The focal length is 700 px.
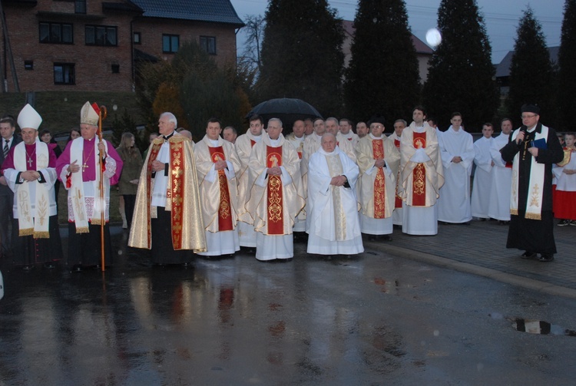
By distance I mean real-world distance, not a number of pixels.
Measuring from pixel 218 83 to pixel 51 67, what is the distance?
84.1ft

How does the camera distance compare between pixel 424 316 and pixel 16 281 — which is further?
pixel 16 281

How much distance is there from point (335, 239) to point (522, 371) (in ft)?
15.6

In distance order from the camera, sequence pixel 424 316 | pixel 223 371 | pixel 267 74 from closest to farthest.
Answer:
pixel 223 371 → pixel 424 316 → pixel 267 74

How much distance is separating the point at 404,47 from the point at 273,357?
26.0m

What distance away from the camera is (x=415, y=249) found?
10.3 m

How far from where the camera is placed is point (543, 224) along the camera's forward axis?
29.9 feet

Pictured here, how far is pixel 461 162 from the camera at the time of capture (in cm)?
1354

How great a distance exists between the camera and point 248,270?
9141 mm

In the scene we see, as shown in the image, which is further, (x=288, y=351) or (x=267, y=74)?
(x=267, y=74)

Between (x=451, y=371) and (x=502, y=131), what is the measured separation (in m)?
9.27

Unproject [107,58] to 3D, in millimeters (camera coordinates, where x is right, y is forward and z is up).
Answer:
(-10452, 40375, 7800)

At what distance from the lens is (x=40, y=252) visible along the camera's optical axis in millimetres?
9320

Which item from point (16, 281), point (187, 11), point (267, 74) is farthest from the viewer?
point (187, 11)

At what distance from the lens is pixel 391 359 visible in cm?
543

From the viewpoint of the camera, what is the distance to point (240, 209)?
10383 millimetres

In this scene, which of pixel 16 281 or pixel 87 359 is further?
pixel 16 281

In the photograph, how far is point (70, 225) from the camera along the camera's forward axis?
29.9 ft

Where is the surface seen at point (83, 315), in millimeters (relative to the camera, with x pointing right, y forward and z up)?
(-2011, 6836, -1207)

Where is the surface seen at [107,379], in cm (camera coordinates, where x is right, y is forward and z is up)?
(-131, 503, -135)

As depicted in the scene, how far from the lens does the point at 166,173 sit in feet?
30.9

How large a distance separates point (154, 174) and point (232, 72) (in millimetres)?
11011

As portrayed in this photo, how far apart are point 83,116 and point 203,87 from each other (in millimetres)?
7607
